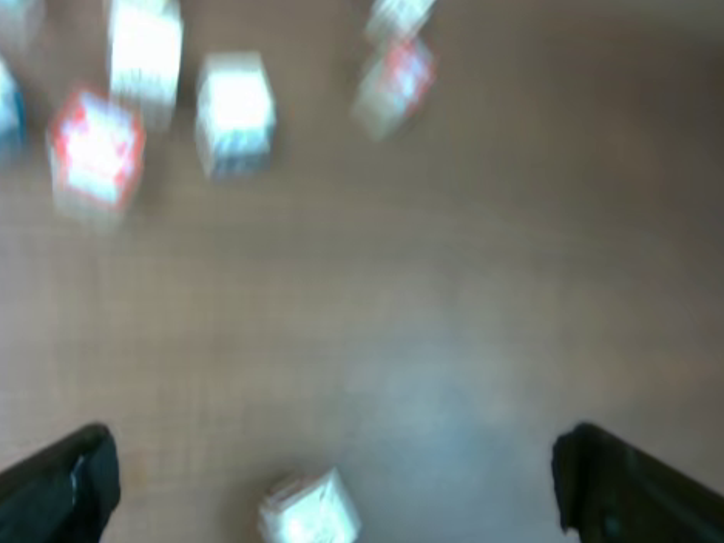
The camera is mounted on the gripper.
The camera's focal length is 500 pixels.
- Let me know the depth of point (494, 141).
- approximately 38.8cm
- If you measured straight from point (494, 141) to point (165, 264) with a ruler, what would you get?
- approximately 26.3cm
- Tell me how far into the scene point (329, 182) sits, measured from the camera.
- approximately 30.5cm
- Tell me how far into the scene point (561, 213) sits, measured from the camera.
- approximately 40.4cm
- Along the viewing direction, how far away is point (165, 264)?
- approximately 24.7cm
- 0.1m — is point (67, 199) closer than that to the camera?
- no
